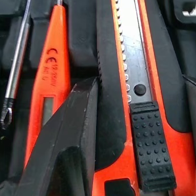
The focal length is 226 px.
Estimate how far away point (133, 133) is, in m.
0.09
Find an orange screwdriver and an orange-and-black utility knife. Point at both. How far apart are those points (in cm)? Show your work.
Orange screwdriver: pixel (48, 78), depth ≈ 9.6 cm
Orange-and-black utility knife: pixel (125, 43), depth ≈ 10.8 cm
Gap across the image ≈ 3.7 cm
Depth gap = 10.8 - 9.6 = 1.2 cm
Total distance = √(gap across the image² + depth gap²) = √(3.7² + 1.2²) = 3.9 cm
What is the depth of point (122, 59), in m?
0.10
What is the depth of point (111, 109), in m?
0.09
